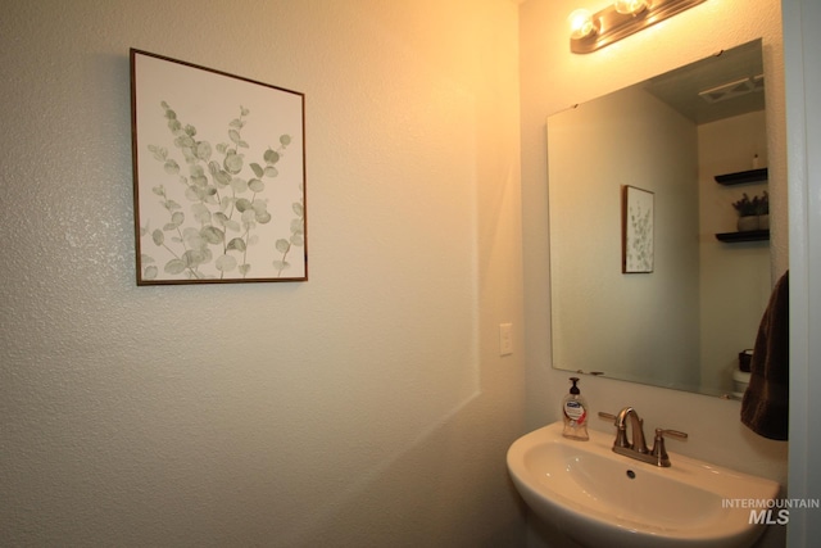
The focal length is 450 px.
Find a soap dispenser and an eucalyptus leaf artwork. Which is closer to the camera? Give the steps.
Soap dispenser: at (575, 413), depth ≈ 121.2 cm
Eucalyptus leaf artwork: at (216, 175), depth ≈ 88.7 cm
Depths: 88.7 < 121.2
Closer: eucalyptus leaf artwork
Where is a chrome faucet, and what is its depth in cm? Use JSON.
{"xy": [638, 438], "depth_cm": 111.2}
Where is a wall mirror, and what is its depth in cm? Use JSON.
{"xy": [663, 225], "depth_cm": 116.2}
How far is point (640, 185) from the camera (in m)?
1.216
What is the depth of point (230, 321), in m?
0.914
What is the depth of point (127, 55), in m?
0.827
